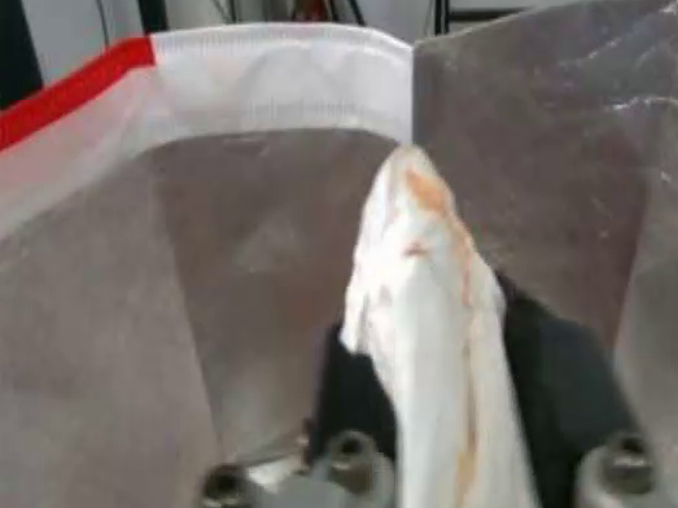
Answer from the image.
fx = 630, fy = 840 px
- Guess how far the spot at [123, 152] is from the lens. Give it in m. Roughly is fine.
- 0.22 m, roughly.
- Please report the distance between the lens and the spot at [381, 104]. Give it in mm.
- 216 mm.
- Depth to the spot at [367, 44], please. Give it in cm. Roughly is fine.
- Looks like 22 cm.
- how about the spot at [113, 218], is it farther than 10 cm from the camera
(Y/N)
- Y
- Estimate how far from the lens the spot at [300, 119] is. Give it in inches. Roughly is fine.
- Depth: 9 in.
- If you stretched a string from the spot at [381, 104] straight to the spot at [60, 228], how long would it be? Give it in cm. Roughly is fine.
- Just about 11 cm.
